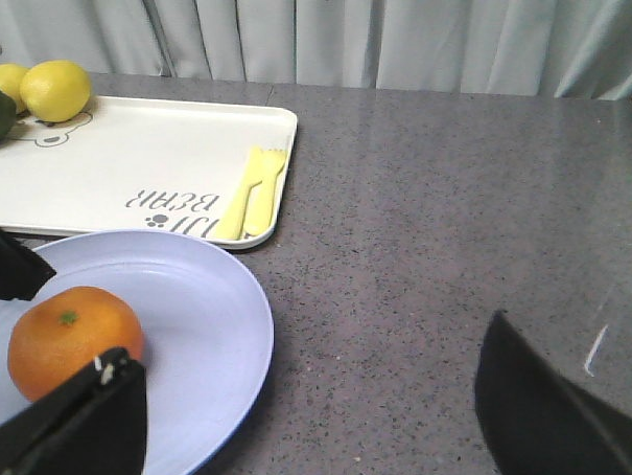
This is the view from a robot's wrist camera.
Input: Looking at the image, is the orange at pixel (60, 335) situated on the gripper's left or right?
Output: Left.
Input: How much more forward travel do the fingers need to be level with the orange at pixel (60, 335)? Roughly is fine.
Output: 153 millimeters.
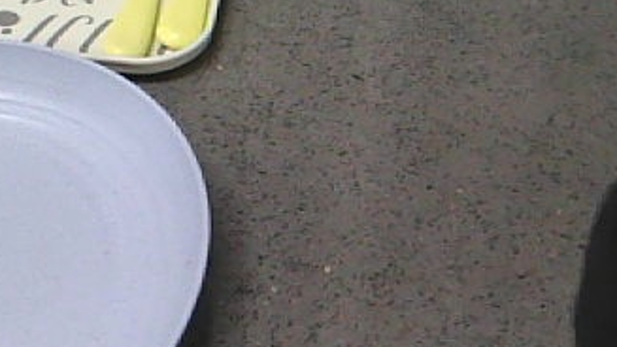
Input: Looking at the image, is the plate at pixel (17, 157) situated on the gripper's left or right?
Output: Left.
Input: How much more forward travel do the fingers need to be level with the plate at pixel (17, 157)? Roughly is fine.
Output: 251 millimeters.
